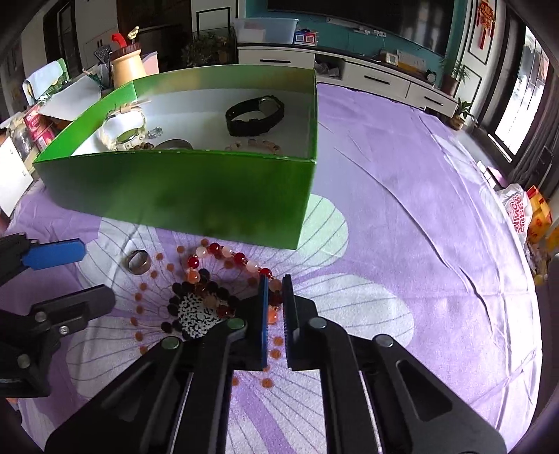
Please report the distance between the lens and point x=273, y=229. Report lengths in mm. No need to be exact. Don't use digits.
One hundred twenty-nine millimetres

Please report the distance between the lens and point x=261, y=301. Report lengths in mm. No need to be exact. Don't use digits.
Ninety-five millimetres

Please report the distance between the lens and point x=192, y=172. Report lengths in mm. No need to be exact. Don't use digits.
Ninety-eight millimetres

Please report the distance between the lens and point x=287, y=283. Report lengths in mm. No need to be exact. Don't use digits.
One hundred twelve millimetres

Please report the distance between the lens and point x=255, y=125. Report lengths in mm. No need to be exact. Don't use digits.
Two hundred twenty millimetres

